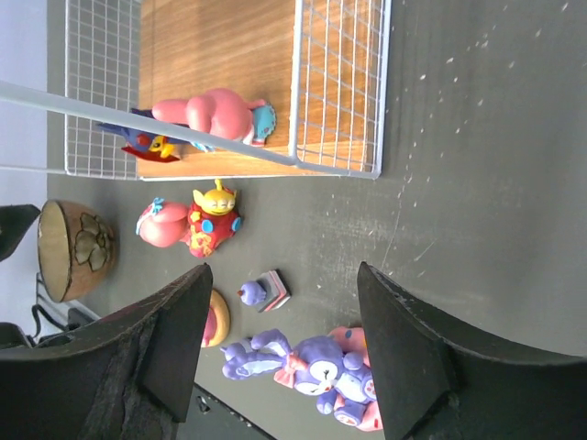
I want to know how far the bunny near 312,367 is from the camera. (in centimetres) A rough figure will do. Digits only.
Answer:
20
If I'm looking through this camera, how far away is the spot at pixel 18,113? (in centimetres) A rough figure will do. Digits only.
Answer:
67
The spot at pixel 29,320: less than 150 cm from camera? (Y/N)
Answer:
Y
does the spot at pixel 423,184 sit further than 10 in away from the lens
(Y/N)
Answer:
N
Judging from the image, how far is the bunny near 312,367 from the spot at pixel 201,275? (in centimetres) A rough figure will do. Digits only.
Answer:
10
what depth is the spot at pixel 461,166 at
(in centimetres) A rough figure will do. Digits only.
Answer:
19
